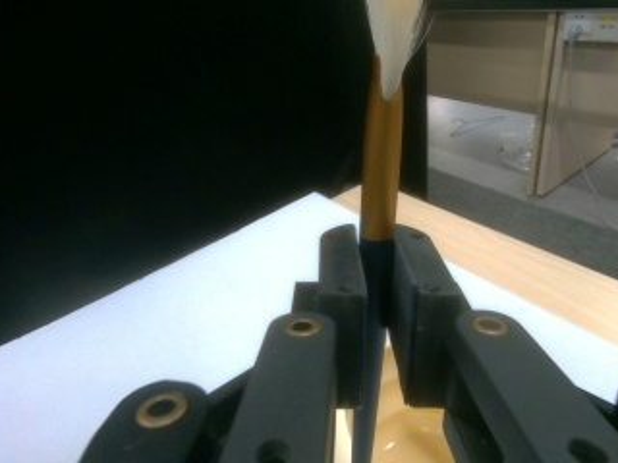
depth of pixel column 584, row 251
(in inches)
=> 53.1 inches
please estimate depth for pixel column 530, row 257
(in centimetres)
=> 42.4 centimetres
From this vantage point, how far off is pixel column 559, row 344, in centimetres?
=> 30.7 centimetres
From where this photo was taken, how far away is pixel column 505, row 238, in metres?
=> 0.458 metres
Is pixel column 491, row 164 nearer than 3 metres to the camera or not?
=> yes
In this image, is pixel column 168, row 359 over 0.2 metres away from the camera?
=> yes
